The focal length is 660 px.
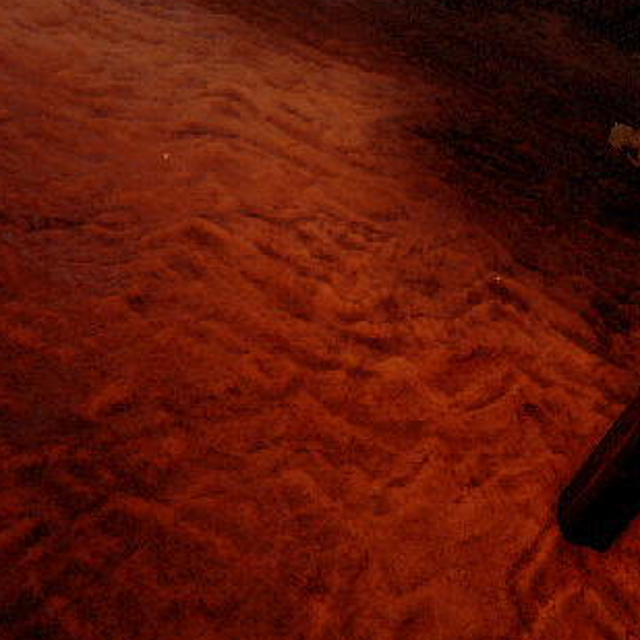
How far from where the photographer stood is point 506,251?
3.34 meters

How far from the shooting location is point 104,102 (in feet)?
11.8

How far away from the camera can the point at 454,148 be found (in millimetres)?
4121

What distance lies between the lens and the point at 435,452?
88.8 inches

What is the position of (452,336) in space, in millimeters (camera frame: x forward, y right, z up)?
(2751, 572, -74)

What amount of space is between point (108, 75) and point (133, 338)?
6.65 ft

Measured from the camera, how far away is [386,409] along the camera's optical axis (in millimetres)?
2393

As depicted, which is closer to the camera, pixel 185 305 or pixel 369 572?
pixel 369 572

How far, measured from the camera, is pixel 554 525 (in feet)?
6.92

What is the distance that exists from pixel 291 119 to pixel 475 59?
2328 millimetres

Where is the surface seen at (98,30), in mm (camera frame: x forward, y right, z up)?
(4234, -1271, 1702)

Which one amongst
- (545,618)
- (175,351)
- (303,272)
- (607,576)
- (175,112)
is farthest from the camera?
(175,112)

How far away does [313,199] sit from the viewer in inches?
131

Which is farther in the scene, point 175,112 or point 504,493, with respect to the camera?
point 175,112

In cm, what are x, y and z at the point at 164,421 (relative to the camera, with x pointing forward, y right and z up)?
(220, -48, -33)

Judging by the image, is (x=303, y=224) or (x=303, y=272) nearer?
(x=303, y=272)

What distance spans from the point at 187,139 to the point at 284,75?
3.69 feet

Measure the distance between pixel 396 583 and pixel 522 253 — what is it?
80.2 inches

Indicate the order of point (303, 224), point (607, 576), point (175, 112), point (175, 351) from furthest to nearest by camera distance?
point (175, 112) → point (303, 224) → point (175, 351) → point (607, 576)

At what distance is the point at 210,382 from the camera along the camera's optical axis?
235cm

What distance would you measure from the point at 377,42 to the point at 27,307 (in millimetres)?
3751

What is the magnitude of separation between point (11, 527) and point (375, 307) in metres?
1.55

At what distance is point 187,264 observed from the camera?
2.80 metres
